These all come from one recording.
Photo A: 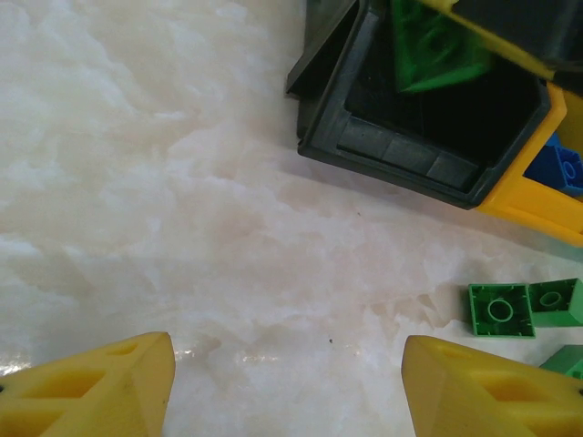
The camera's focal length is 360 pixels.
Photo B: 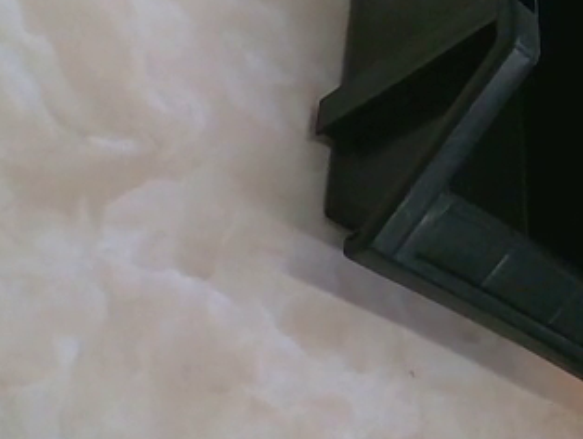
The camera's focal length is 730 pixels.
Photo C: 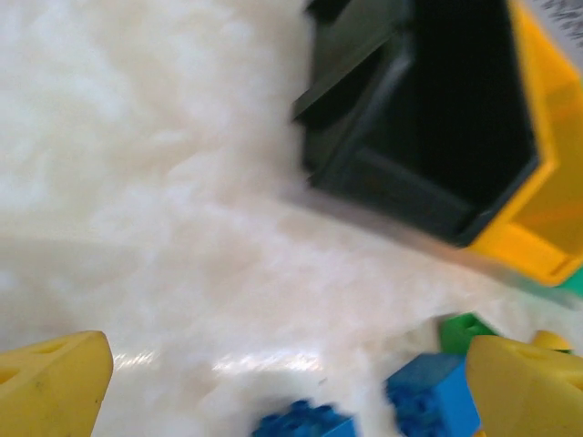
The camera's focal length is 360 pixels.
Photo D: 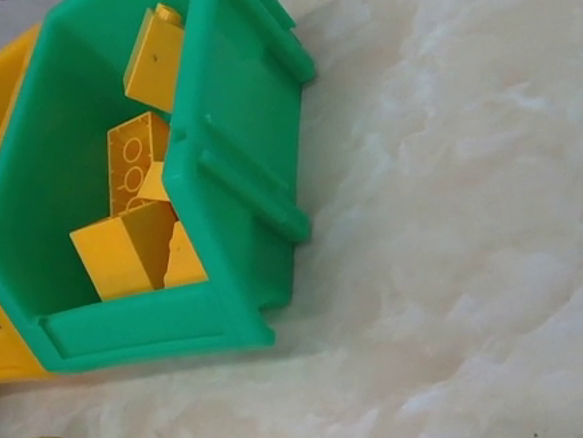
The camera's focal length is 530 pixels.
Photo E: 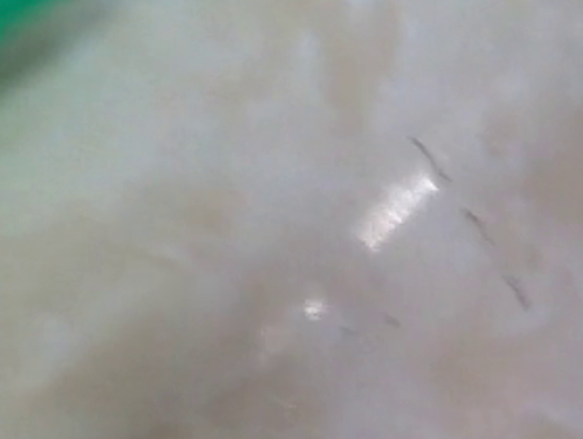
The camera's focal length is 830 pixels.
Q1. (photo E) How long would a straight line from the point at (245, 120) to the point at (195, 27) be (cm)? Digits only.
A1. 1.9

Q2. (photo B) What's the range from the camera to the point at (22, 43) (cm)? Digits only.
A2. 18.0

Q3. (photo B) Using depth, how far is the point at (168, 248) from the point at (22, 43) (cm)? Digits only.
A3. 6.4

